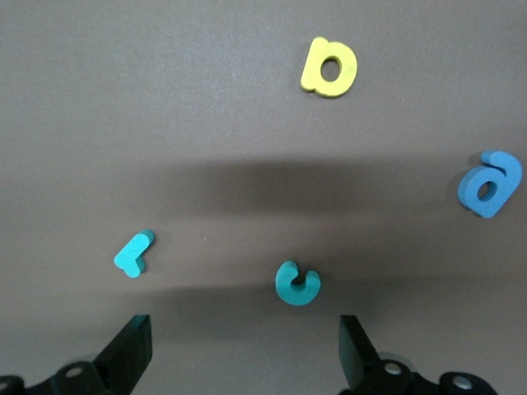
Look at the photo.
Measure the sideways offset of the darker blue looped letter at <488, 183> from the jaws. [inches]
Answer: 5.2in right
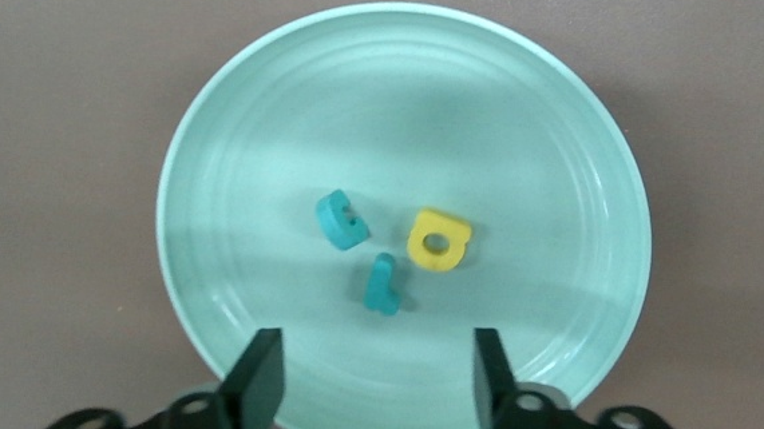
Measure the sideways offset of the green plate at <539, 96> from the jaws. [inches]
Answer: 2.4in right
